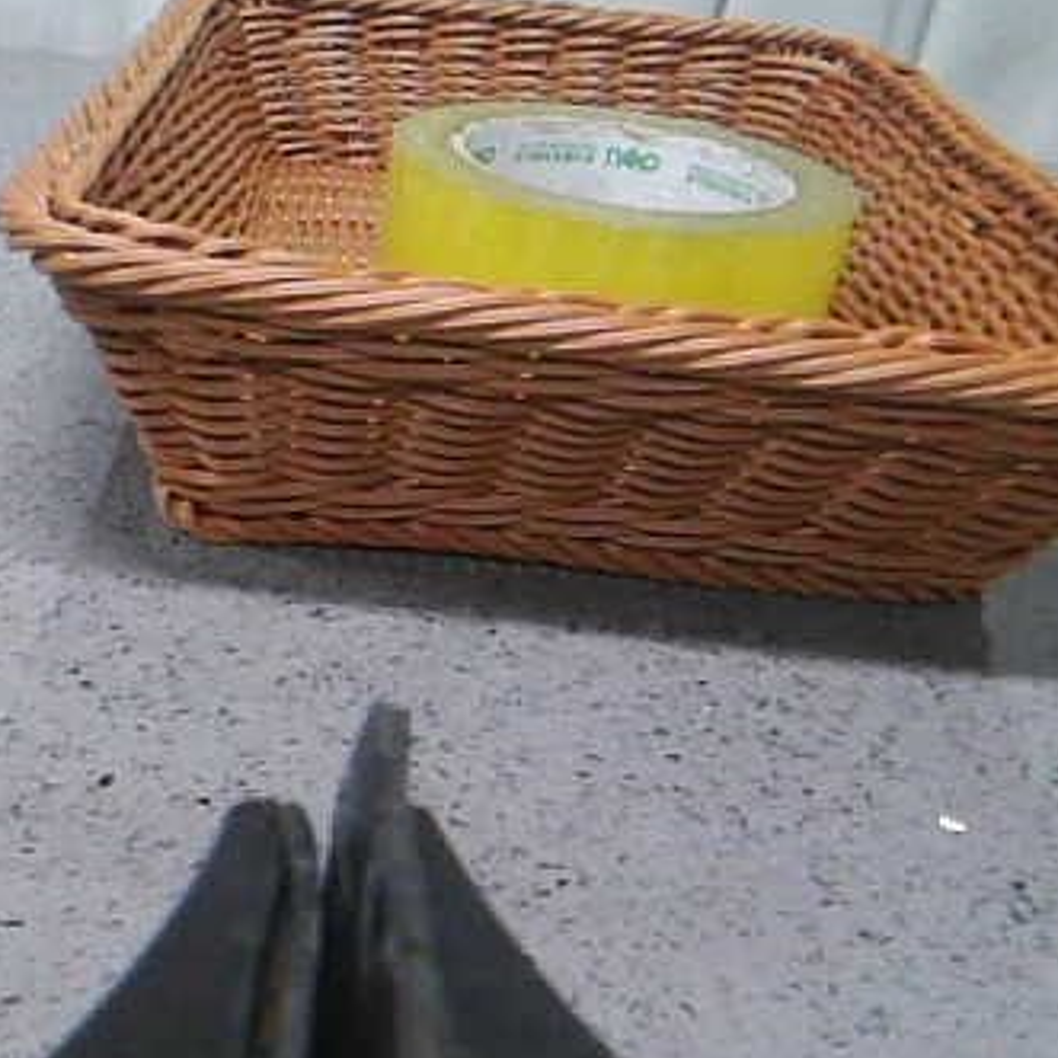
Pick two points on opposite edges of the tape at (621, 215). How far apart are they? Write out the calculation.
Real span ≈ 10.4 cm
Opposite edges: (387, 175), (850, 234)
Span in pixels = √((850 − 387)² + (234 − 175)²) = 467 px
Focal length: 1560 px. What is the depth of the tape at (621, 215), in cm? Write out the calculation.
Depth = focal length × real span / span in pixels = 1560 × 10.4 / 467 = 34.7 cm
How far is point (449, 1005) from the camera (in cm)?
8.4
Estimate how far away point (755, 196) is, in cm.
38.5
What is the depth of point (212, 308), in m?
0.263
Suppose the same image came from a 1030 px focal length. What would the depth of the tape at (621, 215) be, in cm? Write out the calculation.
Depth = focal length × real span / span in pixels = 1030 × 10.4 / 467 = 22.9 cm
